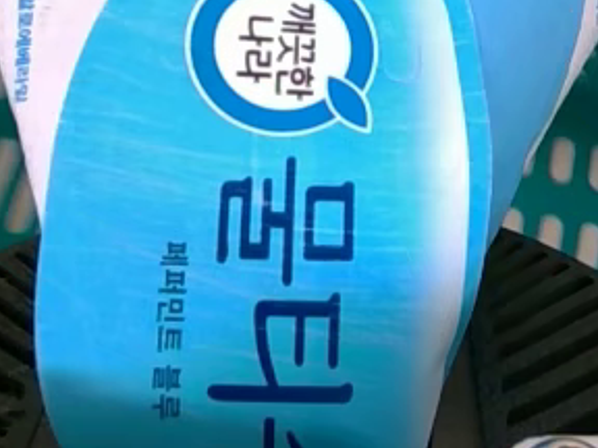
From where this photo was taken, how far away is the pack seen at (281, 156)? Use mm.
81
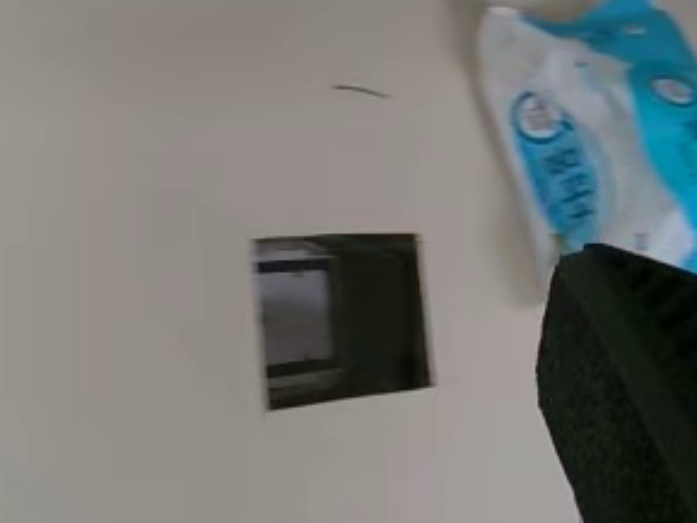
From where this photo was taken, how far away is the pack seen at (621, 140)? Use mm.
360
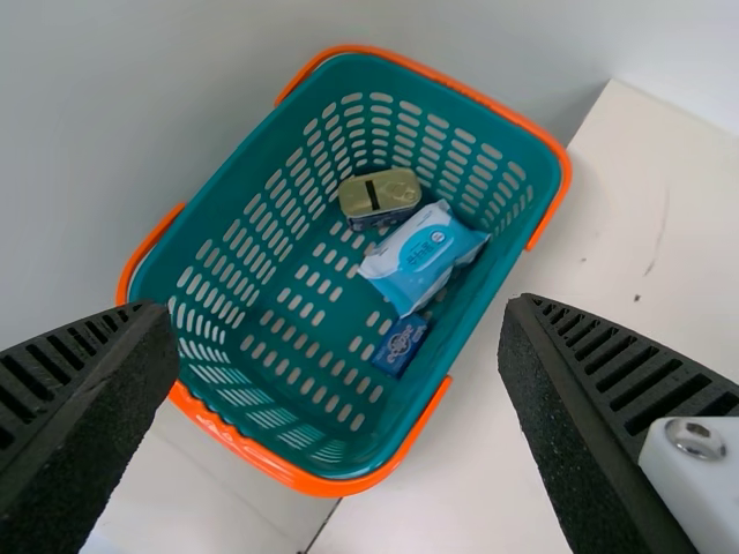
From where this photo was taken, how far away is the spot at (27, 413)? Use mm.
75
